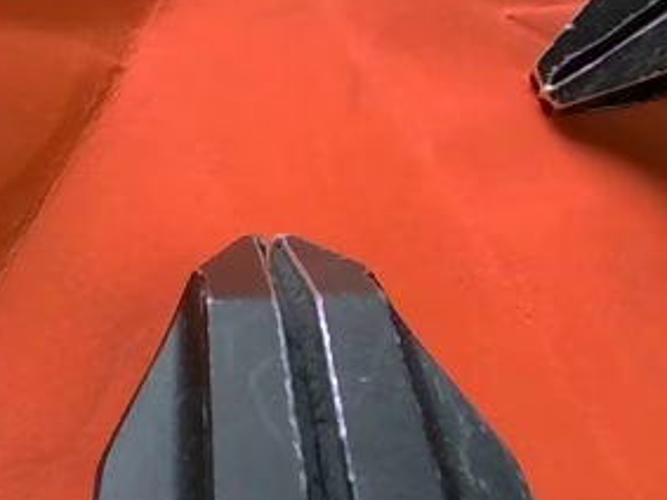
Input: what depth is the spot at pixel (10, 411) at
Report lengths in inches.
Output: In camera coordinates, the spot at pixel (10, 411) has a depth of 3.5 in.
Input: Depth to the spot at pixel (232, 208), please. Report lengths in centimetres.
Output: In camera coordinates, the spot at pixel (232, 208) has a depth of 10.6 cm.
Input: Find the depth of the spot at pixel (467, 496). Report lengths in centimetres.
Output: The z-distance from the camera to the spot at pixel (467, 496) is 6.3 cm.
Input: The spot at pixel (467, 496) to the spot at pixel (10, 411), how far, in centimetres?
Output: The distance from the spot at pixel (467, 496) to the spot at pixel (10, 411) is 4.7 cm.
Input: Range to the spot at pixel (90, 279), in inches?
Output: Seen from the camera, the spot at pixel (90, 279) lies at a depth of 3.8 in.
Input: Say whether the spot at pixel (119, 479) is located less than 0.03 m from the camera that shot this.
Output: Nope
